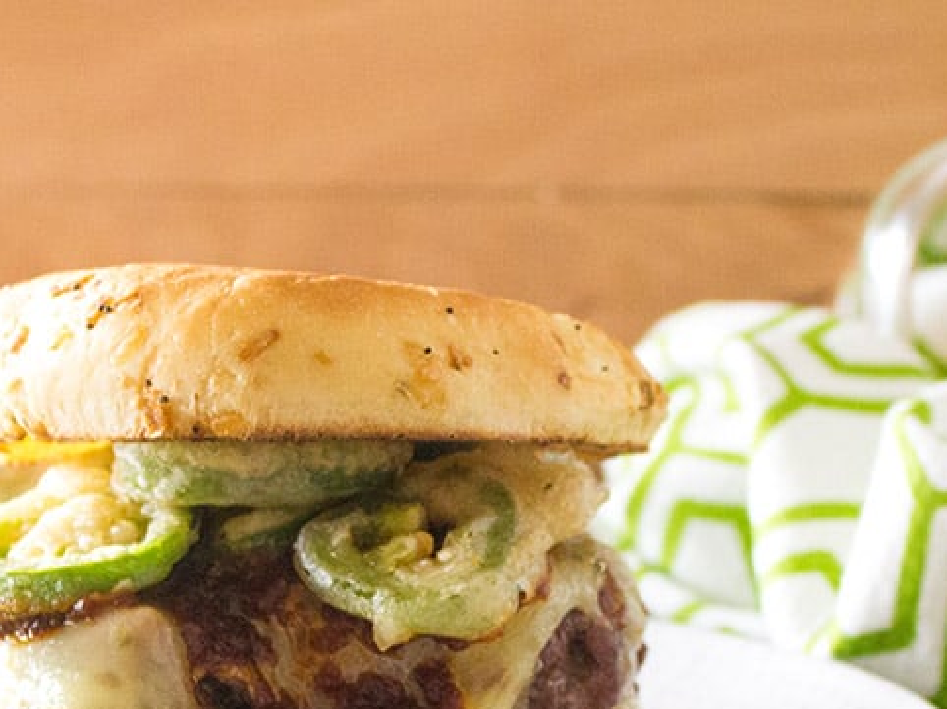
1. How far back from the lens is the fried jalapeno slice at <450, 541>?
49.5 cm
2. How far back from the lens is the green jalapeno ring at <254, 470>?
49.3 cm
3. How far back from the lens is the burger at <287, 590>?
49.8 cm
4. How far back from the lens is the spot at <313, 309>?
47.5 cm
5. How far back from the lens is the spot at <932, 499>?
60.2 cm
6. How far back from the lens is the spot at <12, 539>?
51.3 cm
